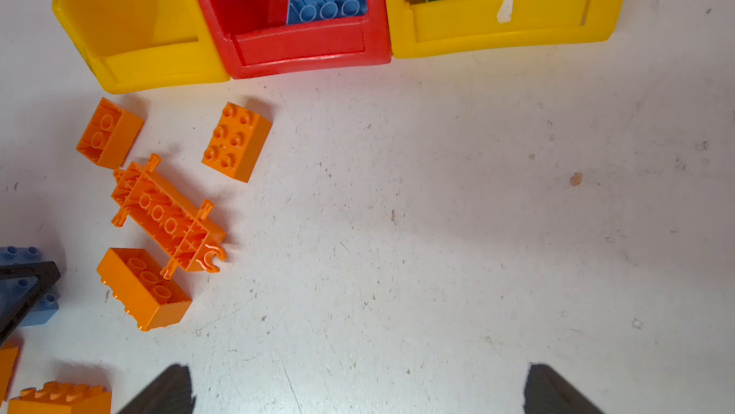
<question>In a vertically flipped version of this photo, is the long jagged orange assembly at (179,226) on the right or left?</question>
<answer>Left.</answer>
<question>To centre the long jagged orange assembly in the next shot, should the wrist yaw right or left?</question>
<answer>Left.</answer>
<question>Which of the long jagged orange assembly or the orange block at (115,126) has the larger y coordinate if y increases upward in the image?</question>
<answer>The orange block.</answer>
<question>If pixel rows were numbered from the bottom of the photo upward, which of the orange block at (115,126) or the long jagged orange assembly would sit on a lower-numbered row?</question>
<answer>The long jagged orange assembly.</answer>
